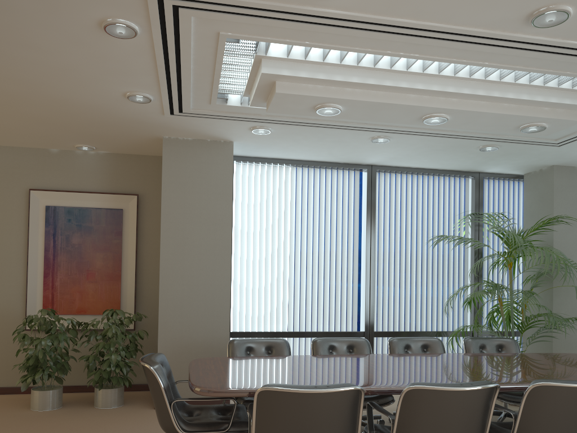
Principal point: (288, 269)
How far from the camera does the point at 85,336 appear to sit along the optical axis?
5708mm

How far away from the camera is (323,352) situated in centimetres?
510

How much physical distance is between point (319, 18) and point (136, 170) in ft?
13.3

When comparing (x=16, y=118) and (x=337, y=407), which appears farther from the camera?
(x=16, y=118)

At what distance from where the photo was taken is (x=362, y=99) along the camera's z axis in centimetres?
385

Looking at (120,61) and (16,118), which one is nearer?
(120,61)

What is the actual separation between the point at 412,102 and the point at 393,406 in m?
3.48

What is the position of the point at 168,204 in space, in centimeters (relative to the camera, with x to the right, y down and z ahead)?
(-135, -72, 558)

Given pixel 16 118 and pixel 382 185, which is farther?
pixel 382 185

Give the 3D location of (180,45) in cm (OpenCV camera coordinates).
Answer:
(-74, -152, 337)

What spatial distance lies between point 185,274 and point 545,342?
4.80 metres

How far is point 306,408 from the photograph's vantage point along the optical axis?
9.20 ft

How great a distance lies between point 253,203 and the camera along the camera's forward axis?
6579 millimetres

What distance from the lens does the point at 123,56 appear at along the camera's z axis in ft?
11.7

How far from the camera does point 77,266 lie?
6217 millimetres

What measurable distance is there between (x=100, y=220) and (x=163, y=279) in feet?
4.68

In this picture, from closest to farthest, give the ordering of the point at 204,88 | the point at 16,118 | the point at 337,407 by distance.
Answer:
the point at 337,407, the point at 204,88, the point at 16,118

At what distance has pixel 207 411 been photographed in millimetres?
3917

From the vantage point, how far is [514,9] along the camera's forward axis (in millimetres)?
2875

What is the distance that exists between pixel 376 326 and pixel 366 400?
2432 mm

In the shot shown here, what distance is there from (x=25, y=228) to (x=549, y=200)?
6766 millimetres

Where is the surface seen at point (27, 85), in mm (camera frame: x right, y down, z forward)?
(-2183, -1537, 4154)

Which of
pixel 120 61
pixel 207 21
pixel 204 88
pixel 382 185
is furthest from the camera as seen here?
pixel 382 185
